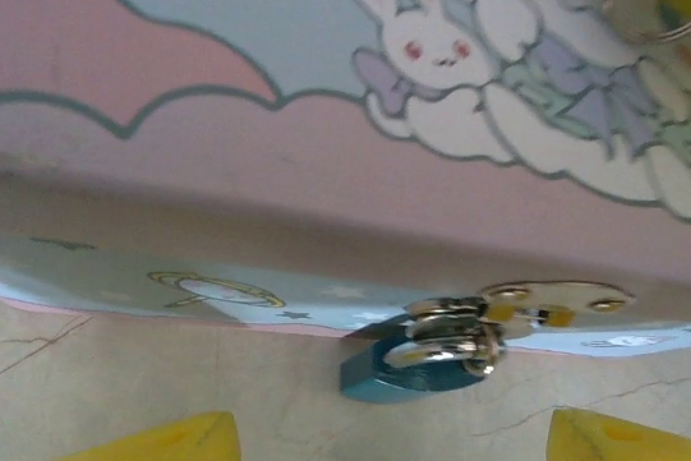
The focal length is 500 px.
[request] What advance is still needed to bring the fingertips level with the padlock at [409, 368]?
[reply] 0.3 in.
